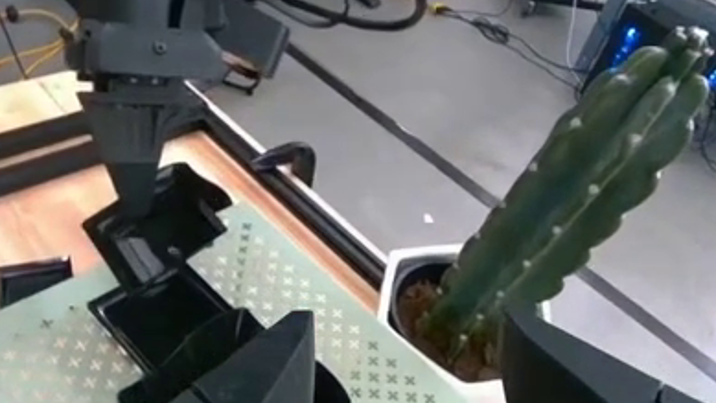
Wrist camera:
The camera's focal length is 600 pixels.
Input: What is the direct line distance between the surface at (516, 293) and the surface at (483, 115) (m)?
Output: 2.36 meters
Input: What is the direct line distance between the surface at (567, 383) and the surface at (291, 80) (m)?
Output: 2.52 meters
Input: What is the direct line distance between the surface at (315, 138) and the surface at (678, 232) (m)?
Output: 1.45 meters
